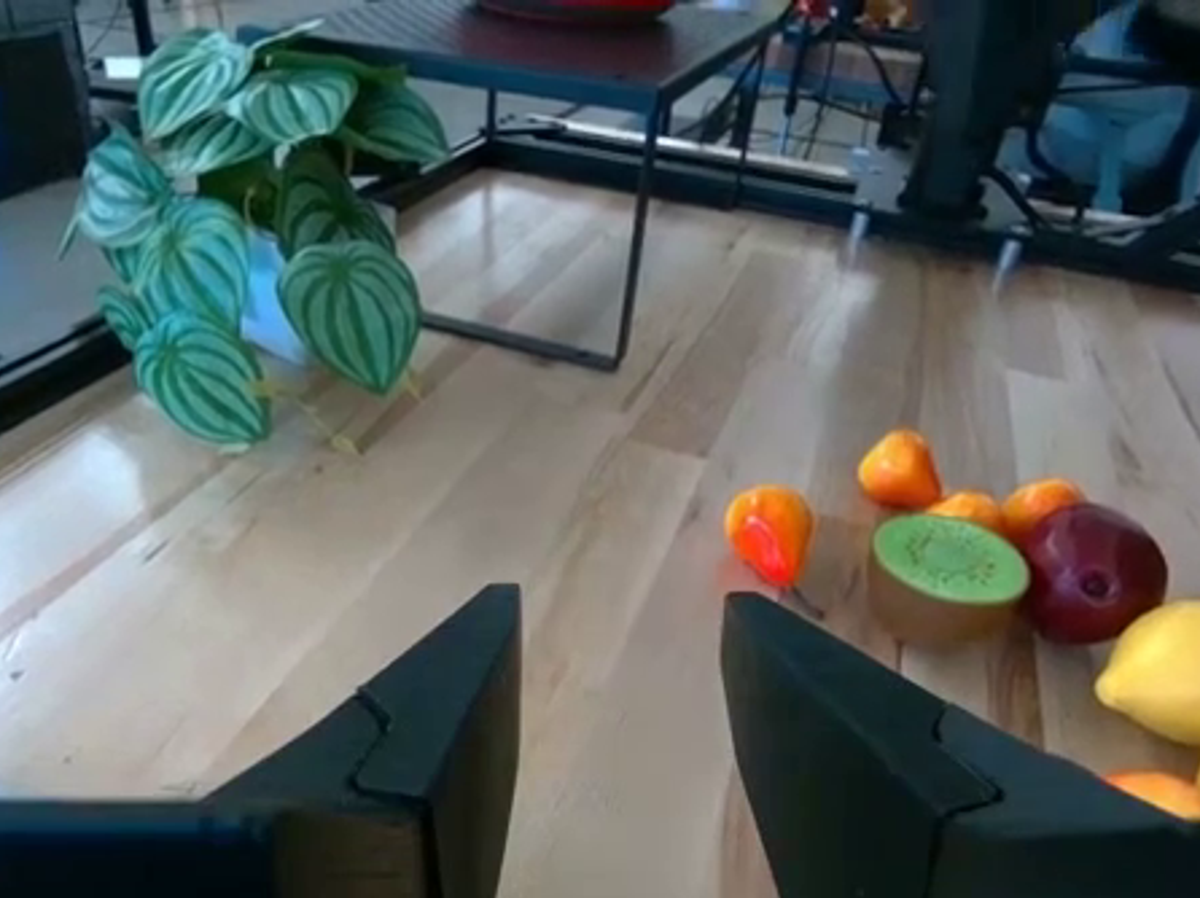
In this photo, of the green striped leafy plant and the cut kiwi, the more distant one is the green striped leafy plant.
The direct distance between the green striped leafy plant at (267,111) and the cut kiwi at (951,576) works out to 31.6 centimetres.
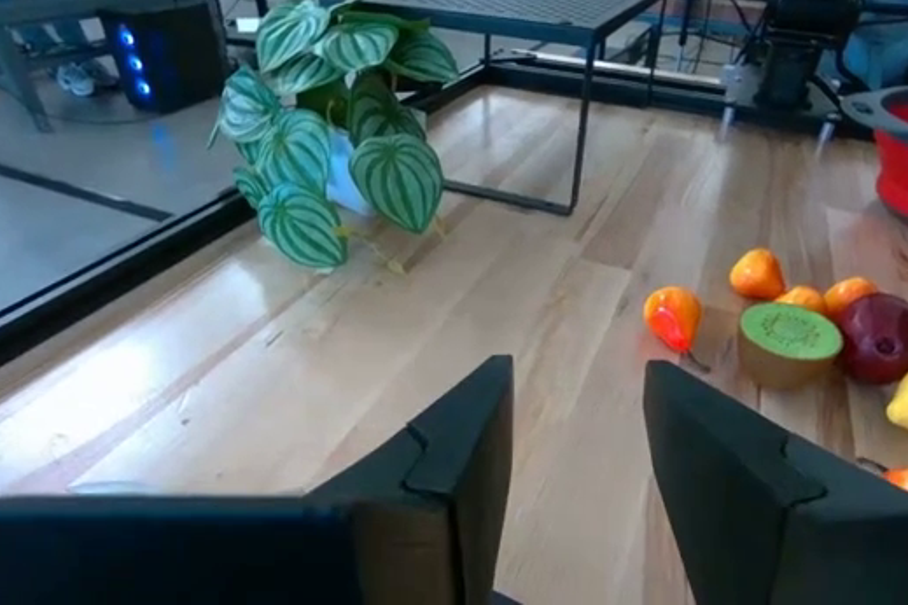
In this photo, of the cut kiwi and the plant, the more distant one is the plant.
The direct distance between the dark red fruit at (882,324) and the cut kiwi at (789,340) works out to 4.9 centimetres.
